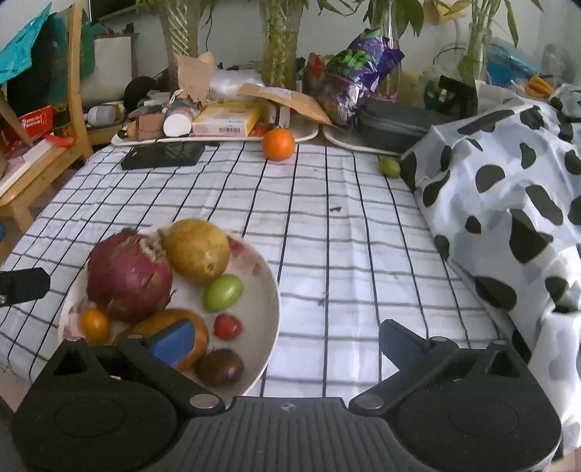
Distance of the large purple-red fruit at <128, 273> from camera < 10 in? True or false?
true
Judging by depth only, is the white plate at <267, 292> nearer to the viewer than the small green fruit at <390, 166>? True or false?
true
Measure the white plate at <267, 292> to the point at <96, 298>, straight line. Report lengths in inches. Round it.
Measured point to point, the white plate at <267, 292> and the point at <96, 298> are 5 in apart.
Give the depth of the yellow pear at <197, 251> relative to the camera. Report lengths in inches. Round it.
The yellow pear at <197, 251> appears at a camera distance of 9 in.
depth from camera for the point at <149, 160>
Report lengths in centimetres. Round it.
The camera is separated from the point at <149, 160> by 42 cm.
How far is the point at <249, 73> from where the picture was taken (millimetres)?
The point at <249, 73> appears at a camera distance of 561 mm.
